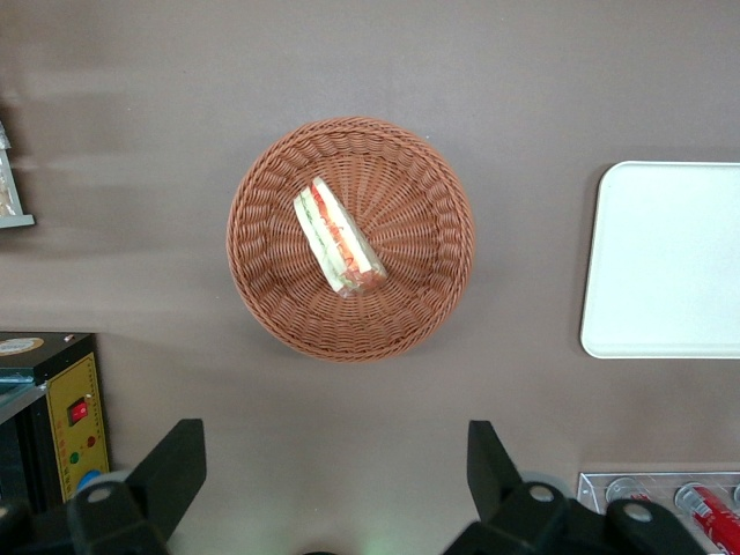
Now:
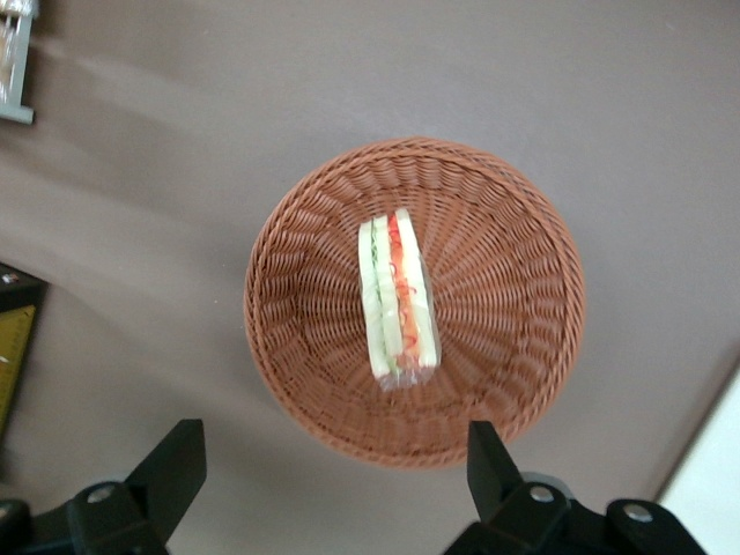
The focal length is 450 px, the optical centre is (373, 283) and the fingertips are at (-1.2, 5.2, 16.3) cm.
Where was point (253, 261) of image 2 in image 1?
[230, 255]
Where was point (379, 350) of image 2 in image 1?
[332, 275]
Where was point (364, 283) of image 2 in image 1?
[309, 238]
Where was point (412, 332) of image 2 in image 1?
[349, 254]
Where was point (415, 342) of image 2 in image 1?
[353, 260]
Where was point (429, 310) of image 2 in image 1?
[357, 237]
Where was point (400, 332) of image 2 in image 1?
[341, 257]
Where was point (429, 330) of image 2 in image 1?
[360, 249]
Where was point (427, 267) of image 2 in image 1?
[349, 211]
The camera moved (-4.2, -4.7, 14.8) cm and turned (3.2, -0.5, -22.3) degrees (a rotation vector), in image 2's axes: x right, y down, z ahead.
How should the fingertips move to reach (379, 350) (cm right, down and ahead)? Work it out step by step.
Match in image 1: (332, 275)
Lens distortion: small
With the camera's turn undone = (332, 275) rotated by (-3.2, 0.5, 22.3) degrees = (337, 285)
Shift in y = 285 - 350 = -65 px
Pixels from centre = 285 - 283 = 2 px
Depth = (focal length · move down - pixels from centre · move ahead) / shift = (450 · (-4.7) - 2 · 14.8) / (-65) = (-2115 - 29.6) / (-65) = -2144.6 / (-65) = 33.0 cm
Right of the camera = (x - centre x) · depth / focal length = (379 - 373) · 33.0 / 450 = 0.4 cm
Down from the camera = (y - centre y) · depth / focal length = (350 - 283) · 33.0 / 450 = 4.9 cm
From the fingertips = (right, down, depth) - fingertips = (0.4, 4.9, 33.0) - (-1.2, 5.2, 16.3) = (1.6, -0.3, 16.7) cm
Is that point where the fingertips would close? no
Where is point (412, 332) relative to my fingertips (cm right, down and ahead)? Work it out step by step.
Match in image 1: (349, 254)
Lens distortion: small
With the camera's turn undone = (349, 254) rotated by (-3.2, 0.5, 22.3) degrees = (361, 272)
Shift in y = 272 - 332 = -60 px
Pixels from centre = 272 - 283 = -11 px
Depth = (focal length · move down - pixels from centre · move ahead) / shift = (450 · (-4.7) - (-11) · 14.8) / (-60) = (-2115 - (-162.8)) / (-60) = -1952.2 / (-60) = 32.5 cm
Right of the camera = (x - centre x) · depth / focal length = (412 - 373) · 32.5 / 450 = 2.8 cm
Down from the camera = (y - centre y) · depth / focal length = (332 - 283) · 32.5 / 450 = 3.5 cm
From the fingertips = (right, down, depth) - fingertips = (2.8, 3.5, 32.5) - (-1.2, 5.2, 16.3) = (4.0, -1.7, 16.2) cm
Is that point where the fingertips would close? no
